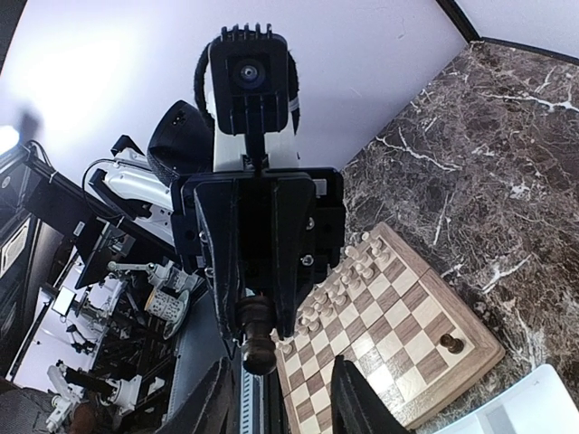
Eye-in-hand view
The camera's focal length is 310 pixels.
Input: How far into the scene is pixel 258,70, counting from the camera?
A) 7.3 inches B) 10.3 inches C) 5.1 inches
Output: C) 5.1 inches
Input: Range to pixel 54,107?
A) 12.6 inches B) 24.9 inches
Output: B) 24.9 inches
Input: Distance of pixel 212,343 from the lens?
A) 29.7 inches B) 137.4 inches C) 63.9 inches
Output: A) 29.7 inches
